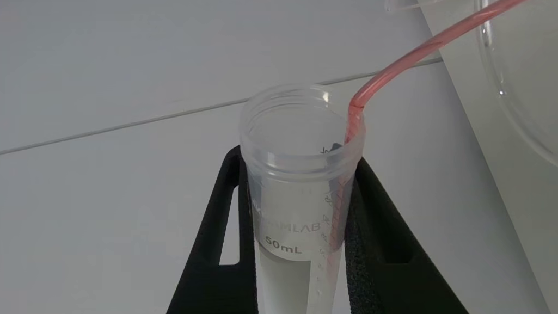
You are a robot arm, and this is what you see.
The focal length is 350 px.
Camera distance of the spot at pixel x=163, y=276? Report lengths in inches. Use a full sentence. The distance from the camera to the spot at pixel x=163, y=276 is 13.2 inches.
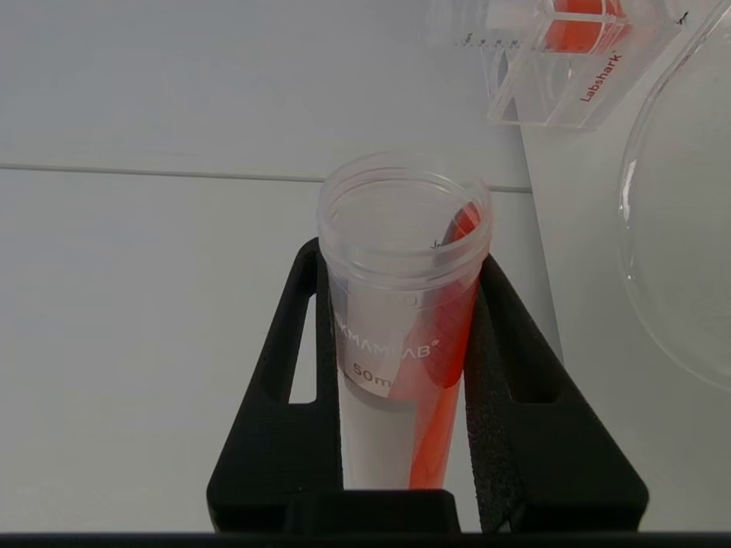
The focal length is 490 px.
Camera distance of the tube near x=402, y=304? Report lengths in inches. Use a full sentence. The distance from the camera to the tube near x=402, y=304 is 3.9 inches.
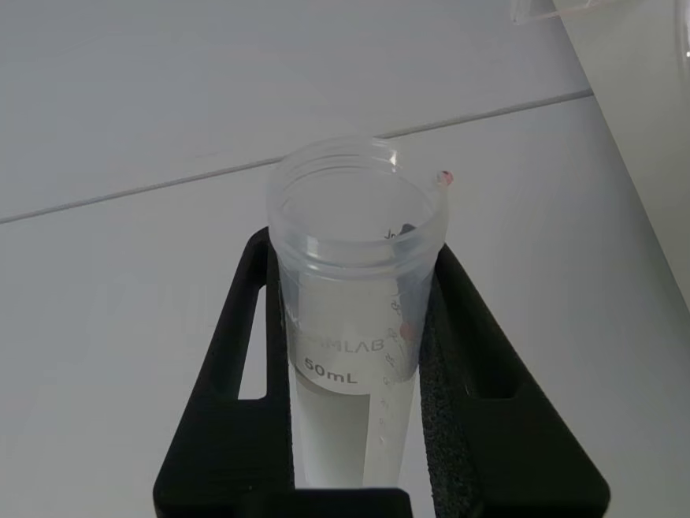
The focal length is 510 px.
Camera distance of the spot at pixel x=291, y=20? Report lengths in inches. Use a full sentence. The distance from the camera to the spot at pixel x=291, y=20 is 17.4 inches.
